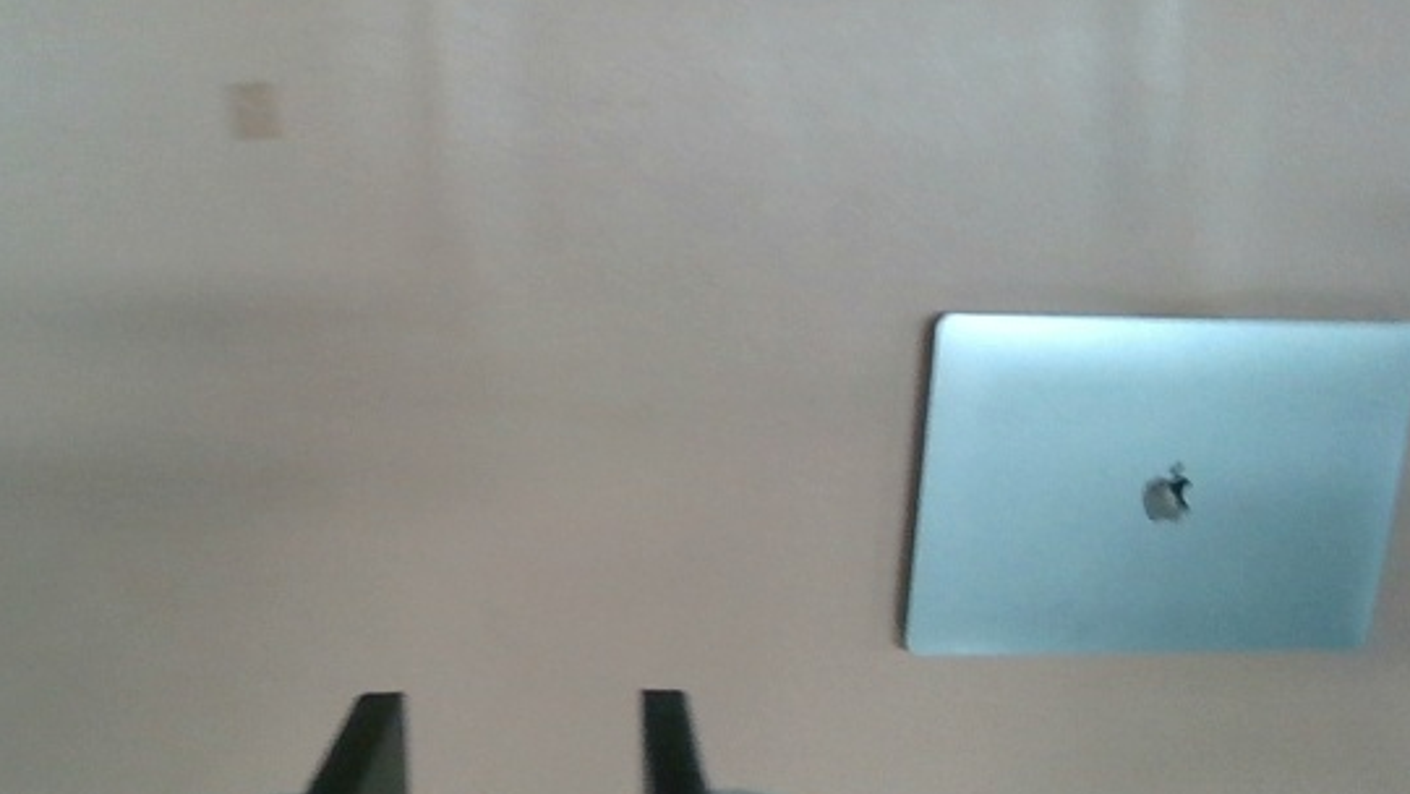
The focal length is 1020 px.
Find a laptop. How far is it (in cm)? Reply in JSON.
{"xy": [1144, 484], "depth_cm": 60.8}
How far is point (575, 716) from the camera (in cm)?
61.8
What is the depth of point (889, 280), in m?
0.577
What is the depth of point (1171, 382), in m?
0.596
